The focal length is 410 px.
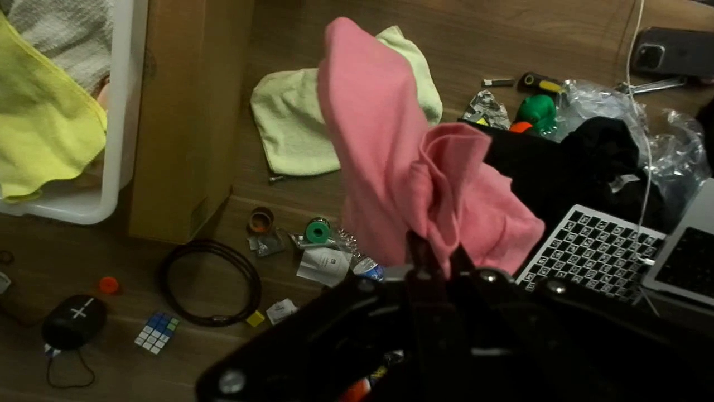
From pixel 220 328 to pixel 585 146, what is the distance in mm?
816

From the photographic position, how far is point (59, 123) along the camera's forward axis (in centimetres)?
43.9

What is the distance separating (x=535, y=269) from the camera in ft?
2.466

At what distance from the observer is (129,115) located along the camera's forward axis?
447 millimetres

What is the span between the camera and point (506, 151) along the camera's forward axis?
71.9cm

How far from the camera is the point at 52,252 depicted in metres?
0.855

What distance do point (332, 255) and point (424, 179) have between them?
2.355 ft

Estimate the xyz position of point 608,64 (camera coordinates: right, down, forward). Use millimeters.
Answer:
(465, -259, 762)

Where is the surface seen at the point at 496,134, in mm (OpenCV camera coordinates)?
(243, -123, 724)

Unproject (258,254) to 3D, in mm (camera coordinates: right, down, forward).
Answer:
(-210, 107, 859)

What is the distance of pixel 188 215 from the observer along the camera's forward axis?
1.826ft

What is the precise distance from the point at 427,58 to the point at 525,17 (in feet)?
0.609

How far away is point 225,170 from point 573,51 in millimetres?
668

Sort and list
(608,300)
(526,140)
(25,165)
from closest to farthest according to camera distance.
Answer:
(608,300) < (25,165) < (526,140)

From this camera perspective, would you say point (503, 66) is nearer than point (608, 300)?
No

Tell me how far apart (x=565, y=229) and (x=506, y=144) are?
179 millimetres

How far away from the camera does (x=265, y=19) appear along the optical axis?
2.341 feet

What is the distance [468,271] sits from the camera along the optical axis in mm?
135

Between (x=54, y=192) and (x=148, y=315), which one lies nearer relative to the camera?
(x=54, y=192)

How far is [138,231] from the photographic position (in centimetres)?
55.9

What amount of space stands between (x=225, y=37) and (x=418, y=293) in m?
0.565

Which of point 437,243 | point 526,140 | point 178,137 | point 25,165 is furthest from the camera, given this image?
point 526,140

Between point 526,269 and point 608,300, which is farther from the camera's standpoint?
point 526,269
